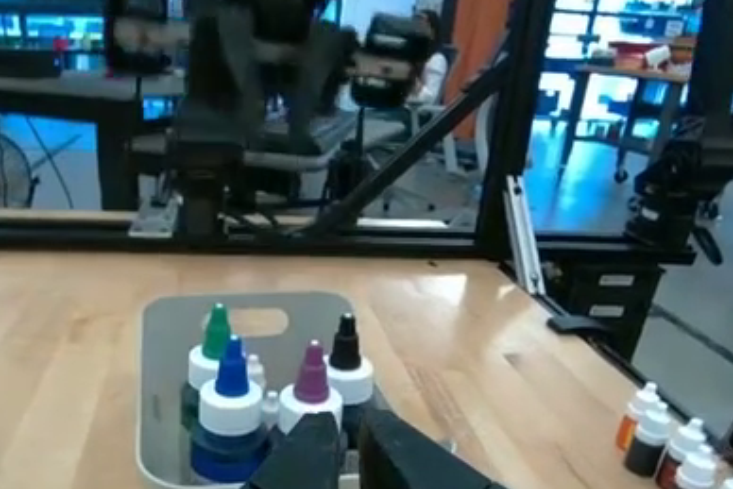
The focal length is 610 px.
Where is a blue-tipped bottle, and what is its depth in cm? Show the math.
Location: (227, 433)
Edge pixels: (199, 409), (259, 409)
Apparent size = 259 - 199 = 60 px
Physical size ≈ 2.5 cm
Distance from the camera = focal length * physical size / apparent size = 610 * 2.5 / 60 = 25.4 cm
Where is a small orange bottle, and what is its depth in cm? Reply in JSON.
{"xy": [647, 397], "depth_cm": 39.9}
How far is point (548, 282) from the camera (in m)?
0.781
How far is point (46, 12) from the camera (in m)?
1.160
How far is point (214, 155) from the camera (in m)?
0.694
